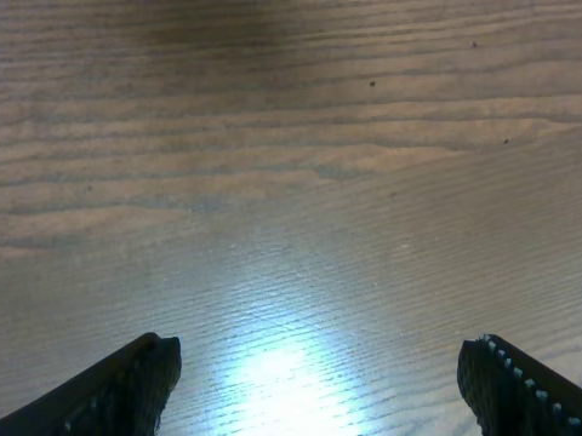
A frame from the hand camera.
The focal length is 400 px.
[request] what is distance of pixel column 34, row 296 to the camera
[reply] Approximately 23 cm.
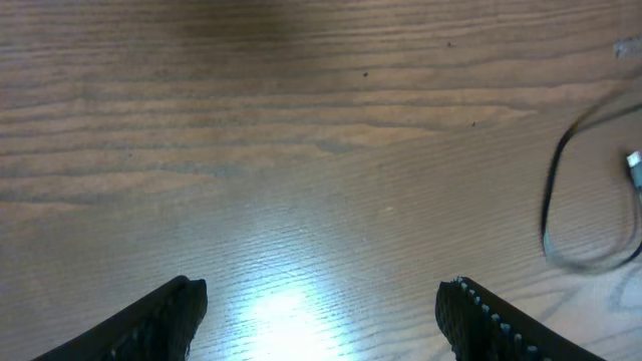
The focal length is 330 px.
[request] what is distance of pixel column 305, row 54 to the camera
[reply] Approximately 24 cm.
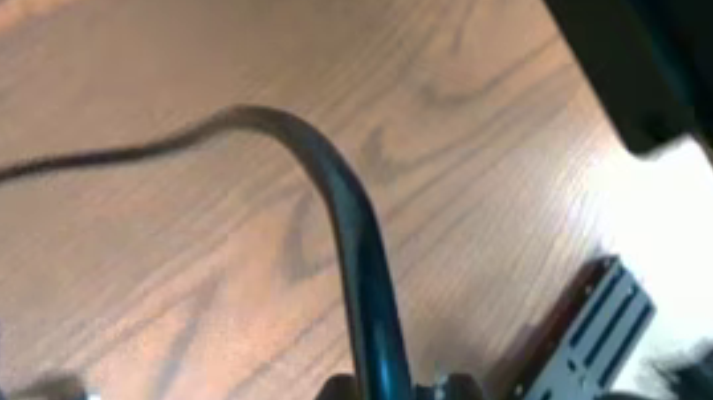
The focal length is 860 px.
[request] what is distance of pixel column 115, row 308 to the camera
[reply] Approximately 50 cm.
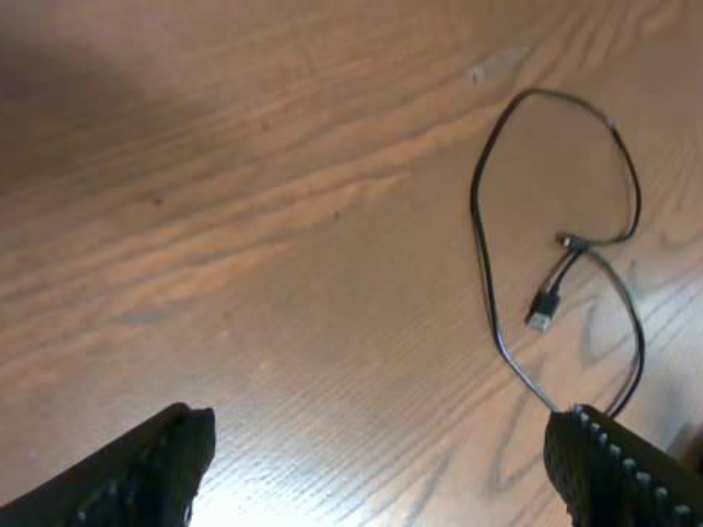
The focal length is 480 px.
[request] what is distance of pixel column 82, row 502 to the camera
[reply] Approximately 6 cm.
